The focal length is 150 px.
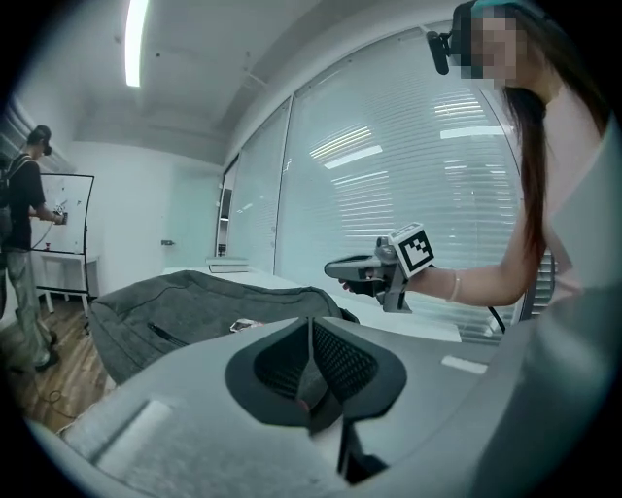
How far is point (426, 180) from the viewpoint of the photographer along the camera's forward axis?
371 millimetres

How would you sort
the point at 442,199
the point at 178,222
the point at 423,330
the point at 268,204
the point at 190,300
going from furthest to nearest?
the point at 178,222 → the point at 268,204 → the point at 442,199 → the point at 423,330 → the point at 190,300

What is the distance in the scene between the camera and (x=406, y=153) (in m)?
0.407

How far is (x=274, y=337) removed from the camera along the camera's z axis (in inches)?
3.07

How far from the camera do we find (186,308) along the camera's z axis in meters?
0.214

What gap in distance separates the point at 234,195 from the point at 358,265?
1.848m

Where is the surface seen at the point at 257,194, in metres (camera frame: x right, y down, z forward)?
(-0.462, -0.444, 1.156)

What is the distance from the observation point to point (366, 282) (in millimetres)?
259

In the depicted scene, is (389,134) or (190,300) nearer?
(190,300)

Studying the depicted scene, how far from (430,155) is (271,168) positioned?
100.2 centimetres

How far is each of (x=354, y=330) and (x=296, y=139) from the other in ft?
3.521

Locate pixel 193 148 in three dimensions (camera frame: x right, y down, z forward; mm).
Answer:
(-2130, -1779, 1922)

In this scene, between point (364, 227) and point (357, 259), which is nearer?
point (357, 259)

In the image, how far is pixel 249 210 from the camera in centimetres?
124.7

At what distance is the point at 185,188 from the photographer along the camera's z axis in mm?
1917

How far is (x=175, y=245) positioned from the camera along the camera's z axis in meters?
1.860

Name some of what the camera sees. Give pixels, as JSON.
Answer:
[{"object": "zip", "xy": [162, 332]}]

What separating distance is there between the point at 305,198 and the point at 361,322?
2.043 feet
